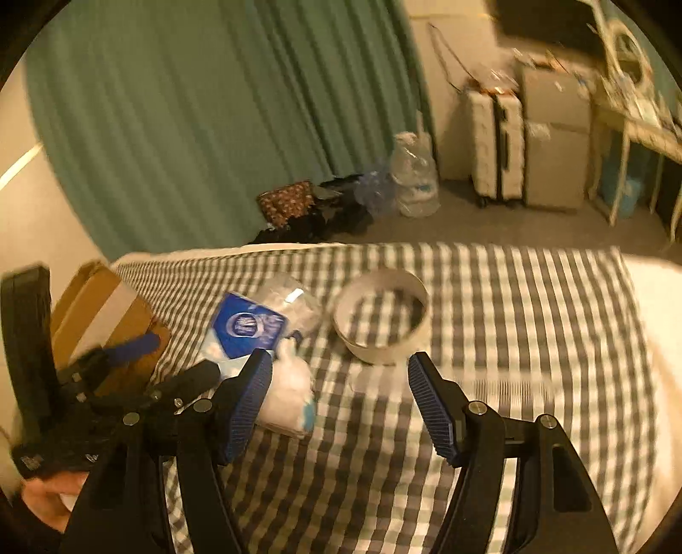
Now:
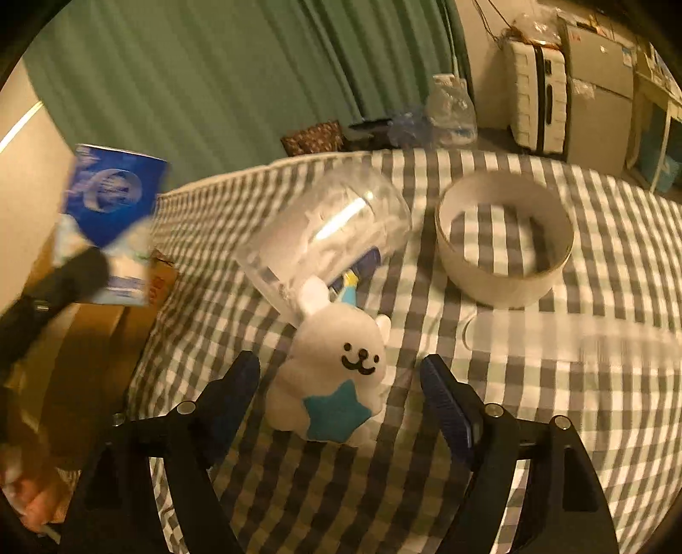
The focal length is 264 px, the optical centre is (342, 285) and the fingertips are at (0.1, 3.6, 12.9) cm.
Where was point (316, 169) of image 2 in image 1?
[259, 262]
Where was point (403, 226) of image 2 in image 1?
[316, 315]
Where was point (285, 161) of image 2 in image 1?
[240, 250]
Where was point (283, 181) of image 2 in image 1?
[237, 268]
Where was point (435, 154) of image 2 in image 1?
[350, 252]
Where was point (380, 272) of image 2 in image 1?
[304, 343]
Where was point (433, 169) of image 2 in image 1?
[347, 264]
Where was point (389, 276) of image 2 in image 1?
[309, 345]
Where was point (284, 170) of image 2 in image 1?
[238, 259]
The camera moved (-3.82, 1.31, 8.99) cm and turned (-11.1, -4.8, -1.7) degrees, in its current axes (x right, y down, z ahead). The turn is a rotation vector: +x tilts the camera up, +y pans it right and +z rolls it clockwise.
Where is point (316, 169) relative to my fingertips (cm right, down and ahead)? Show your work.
Same point in image 1: (259, 262)
Lens distortion: too large to triangulate
Depth ≈ 23.6 cm
Right of the camera ≈ -2.4 cm
Down from the camera ≈ -11.2 cm
From the fingertips = (right, down, depth) - fingertips = (-2.4, -11.2, 23.6) - (0.1, 3.6, 12.9) = (-2.5, -14.8, 10.7) cm
Between the fingers? no
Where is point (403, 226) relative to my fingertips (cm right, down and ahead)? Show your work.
Same point in image 1: (316, 315)
Lens distortion: small
Without the rotation = (316, 315) rotated by (11.1, 4.8, 1.7) degrees = (338, 263)
Shift in x = 338 - 403 = -65 px
Pixels from centre = 338 - 342 = -4 px
Depth = (focal length · move right - pixels from centre · move ahead) / shift = (264 · (-3.82) - (-4) · 8.99) / (-65) = (-1008.48 - (-35.96)) / (-65) = -972.52 / (-65) = 15.0 cm
Right of the camera ≈ 3.6 cm
Down from the camera ≈ -3.5 cm
From the fingertips = (right, down, depth) - fingertips = (3.6, -3.5, 15.0) - (0.1, 3.6, 12.9) = (3.5, -7.1, 2.1) cm
Between the fingers? no
